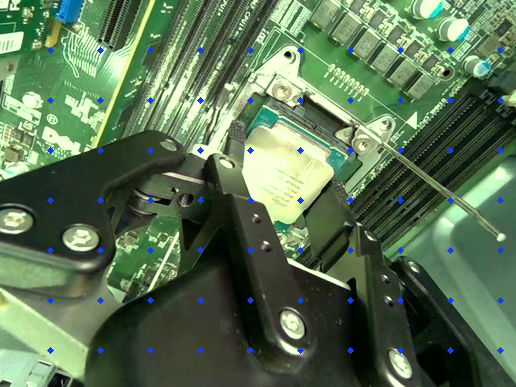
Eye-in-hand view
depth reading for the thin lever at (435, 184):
12 cm.
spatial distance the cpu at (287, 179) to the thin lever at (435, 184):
6 cm.
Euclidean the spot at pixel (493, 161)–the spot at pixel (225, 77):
14 cm.
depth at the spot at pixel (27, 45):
12 cm.
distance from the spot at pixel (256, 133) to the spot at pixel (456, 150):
10 cm.
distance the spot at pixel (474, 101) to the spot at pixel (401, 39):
5 cm.
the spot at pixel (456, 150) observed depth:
15 cm.
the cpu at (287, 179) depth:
15 cm.
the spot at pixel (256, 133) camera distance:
14 cm.
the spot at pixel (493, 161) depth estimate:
16 cm.
